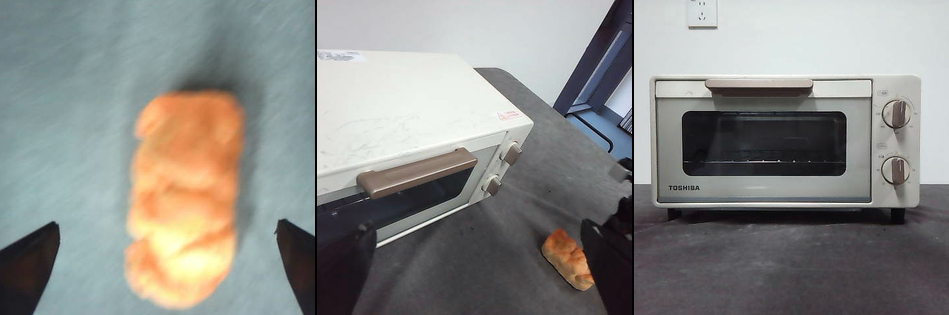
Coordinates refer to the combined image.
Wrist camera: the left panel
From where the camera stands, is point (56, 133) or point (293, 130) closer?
point (293, 130)

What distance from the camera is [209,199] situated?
164 millimetres

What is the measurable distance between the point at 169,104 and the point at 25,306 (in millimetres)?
118

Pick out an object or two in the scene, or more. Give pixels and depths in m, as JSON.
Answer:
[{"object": "dark grey tablecloth", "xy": [22, 92], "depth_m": 0.224}, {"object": "bread", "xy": [184, 198], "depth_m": 0.164}]

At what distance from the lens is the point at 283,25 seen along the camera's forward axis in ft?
0.57

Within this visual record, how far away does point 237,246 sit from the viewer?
0.624 ft

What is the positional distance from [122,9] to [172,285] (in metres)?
0.17

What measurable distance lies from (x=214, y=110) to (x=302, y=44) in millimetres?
61

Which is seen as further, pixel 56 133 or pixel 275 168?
pixel 56 133

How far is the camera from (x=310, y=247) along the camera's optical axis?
0.316ft

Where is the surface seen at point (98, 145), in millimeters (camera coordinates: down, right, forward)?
(-8, -39, 210)

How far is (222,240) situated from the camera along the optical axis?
0.17 meters

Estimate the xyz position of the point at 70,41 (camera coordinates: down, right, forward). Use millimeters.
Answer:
(-76, -57, 211)

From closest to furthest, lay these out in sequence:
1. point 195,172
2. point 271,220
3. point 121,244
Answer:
point 195,172
point 271,220
point 121,244

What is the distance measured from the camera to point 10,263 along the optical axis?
0.09 meters

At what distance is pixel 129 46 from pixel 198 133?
0.08 m

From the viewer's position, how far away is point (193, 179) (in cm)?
16.3

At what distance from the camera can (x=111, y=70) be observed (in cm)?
20.4
